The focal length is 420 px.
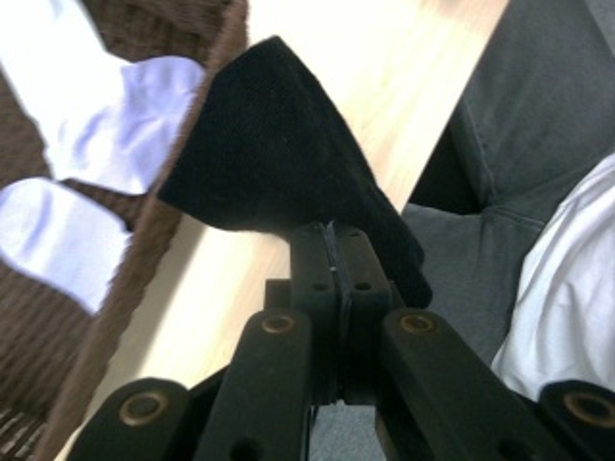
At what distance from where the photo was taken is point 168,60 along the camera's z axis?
0.340 metres

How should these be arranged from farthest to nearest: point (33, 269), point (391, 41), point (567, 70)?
point (567, 70) → point (391, 41) → point (33, 269)

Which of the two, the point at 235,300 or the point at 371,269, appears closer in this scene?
the point at 371,269

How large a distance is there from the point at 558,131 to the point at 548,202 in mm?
83

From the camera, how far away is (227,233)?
14.95 inches

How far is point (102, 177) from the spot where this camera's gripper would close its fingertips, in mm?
282

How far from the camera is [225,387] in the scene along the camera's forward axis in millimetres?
57

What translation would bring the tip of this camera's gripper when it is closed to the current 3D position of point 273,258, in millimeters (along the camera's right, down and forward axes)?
(-36, 20, 277)

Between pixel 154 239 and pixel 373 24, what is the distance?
27.2 cm

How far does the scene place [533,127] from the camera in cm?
49.8

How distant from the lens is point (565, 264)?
1.485ft

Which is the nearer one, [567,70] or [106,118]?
[106,118]

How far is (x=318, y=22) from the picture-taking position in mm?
370

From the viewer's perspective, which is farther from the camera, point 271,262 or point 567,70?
point 567,70

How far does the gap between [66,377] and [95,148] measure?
0.211 metres

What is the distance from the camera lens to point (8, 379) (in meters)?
0.358

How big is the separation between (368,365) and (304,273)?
0.022 metres

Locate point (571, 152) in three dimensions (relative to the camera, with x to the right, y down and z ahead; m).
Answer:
(0.307, -0.091, 0.501)

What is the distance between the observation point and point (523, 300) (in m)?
0.478

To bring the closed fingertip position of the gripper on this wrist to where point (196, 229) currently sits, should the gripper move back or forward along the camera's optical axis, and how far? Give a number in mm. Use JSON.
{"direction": "forward", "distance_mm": 262}

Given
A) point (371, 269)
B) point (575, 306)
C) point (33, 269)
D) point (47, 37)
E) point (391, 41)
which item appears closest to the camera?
point (371, 269)

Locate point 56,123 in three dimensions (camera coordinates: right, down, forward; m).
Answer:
(-0.208, -0.089, 0.331)

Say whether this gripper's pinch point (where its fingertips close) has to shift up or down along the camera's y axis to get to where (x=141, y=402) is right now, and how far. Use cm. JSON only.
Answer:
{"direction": "down", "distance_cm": 1.7}

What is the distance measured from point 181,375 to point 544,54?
512 millimetres

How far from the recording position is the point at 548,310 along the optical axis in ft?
1.512

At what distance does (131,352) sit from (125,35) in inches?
11.06

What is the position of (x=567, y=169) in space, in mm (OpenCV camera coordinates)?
(307, -72, 508)
